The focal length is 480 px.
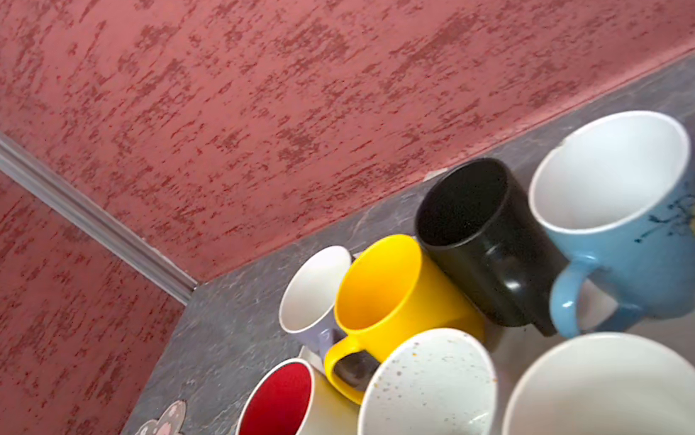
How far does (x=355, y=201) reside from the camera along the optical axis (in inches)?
27.20

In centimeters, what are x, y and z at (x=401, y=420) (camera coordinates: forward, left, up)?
(29.7, -3.5, -12.0)

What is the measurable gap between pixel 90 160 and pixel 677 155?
0.785 m

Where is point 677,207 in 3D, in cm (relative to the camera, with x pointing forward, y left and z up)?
(22.7, -16.0, 0.4)

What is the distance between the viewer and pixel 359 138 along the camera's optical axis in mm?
610

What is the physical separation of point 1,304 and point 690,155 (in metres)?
0.865

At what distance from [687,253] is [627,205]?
0.061 metres

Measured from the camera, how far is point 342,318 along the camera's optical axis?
357 millimetres

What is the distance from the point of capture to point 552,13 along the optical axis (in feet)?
1.489

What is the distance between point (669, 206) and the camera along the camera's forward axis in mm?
226

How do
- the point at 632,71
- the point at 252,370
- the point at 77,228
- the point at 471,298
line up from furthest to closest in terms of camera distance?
the point at 77,228, the point at 252,370, the point at 632,71, the point at 471,298

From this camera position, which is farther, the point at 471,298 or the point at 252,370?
the point at 252,370

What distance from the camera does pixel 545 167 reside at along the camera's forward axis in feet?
0.955

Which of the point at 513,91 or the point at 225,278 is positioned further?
the point at 225,278

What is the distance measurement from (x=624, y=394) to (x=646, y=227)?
0.247 ft

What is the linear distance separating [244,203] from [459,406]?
514 millimetres

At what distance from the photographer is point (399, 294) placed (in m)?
0.393

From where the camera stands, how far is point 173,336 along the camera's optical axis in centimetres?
83.3

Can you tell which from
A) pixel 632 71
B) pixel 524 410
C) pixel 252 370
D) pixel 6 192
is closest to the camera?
pixel 524 410

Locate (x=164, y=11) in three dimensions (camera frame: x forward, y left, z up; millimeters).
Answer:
(553, 206, 217)

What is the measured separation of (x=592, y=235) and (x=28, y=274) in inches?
32.54

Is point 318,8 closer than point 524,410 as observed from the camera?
No

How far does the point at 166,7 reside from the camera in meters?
0.549
